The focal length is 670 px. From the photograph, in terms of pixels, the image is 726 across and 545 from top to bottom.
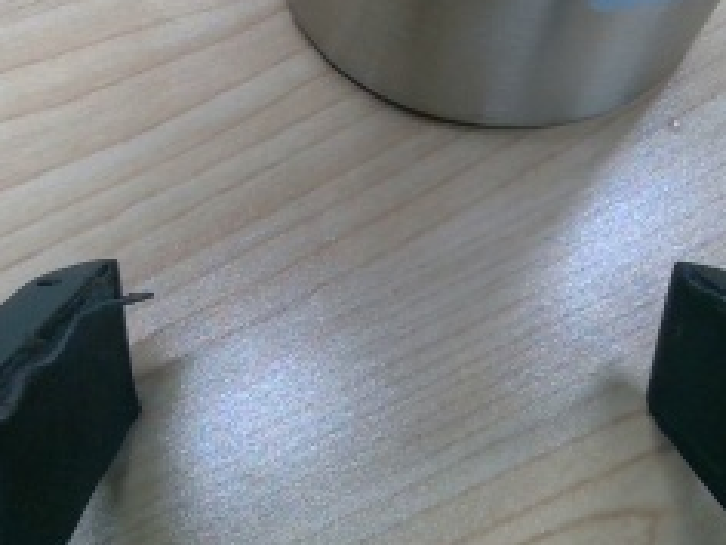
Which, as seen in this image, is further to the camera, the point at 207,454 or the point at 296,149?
the point at 296,149

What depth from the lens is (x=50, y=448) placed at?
68mm

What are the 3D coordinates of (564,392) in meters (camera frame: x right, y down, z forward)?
(0.032, 0.019, 0.104)

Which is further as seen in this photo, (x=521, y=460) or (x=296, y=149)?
(x=296, y=149)

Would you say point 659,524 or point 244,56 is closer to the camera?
point 659,524

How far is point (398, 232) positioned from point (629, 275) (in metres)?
0.040

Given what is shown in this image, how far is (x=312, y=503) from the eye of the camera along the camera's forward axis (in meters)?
0.095

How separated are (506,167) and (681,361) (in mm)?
52

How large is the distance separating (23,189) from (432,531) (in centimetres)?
9.1

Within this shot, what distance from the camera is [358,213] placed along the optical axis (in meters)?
0.118

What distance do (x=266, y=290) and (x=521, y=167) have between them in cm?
5.2

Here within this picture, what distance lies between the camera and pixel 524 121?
12.5 cm

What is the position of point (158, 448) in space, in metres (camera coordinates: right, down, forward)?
(-0.031, 0.026, 0.098)

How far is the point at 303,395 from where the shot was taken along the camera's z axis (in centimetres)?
10.3

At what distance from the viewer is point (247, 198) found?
119 mm

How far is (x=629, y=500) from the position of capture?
3.80 inches

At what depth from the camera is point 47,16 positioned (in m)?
0.138

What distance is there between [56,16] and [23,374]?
0.329ft

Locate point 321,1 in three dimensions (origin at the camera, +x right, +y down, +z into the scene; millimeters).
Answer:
(-7, -49, 123)

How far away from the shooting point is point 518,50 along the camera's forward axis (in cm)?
11.0

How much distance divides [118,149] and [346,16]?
0.048m
